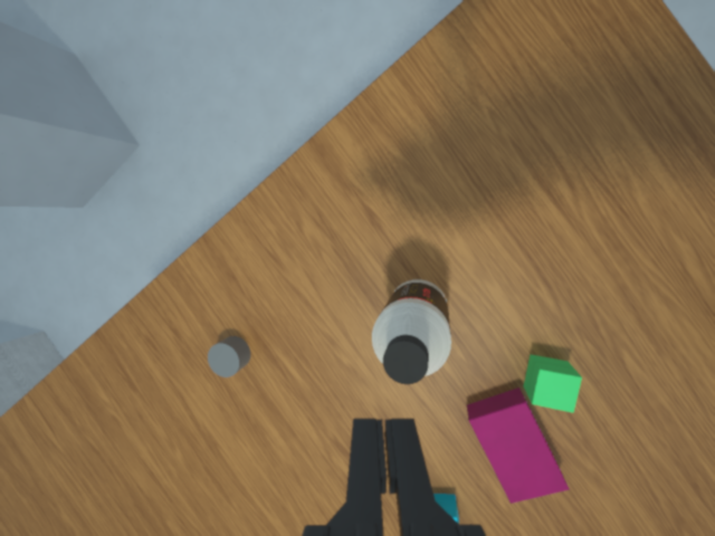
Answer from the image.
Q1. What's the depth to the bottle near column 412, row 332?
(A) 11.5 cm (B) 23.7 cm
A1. (B) 23.7 cm

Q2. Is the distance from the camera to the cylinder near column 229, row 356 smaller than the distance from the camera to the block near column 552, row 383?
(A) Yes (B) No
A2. (B) No

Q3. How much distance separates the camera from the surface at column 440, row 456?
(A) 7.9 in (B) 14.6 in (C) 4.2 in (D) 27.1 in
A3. (B) 14.6 in

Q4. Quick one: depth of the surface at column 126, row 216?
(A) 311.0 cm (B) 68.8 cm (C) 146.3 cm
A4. (C) 146.3 cm

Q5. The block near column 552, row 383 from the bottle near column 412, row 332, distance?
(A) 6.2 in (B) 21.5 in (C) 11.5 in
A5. (A) 6.2 in

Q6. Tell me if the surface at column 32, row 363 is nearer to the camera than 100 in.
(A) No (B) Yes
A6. (B) Yes

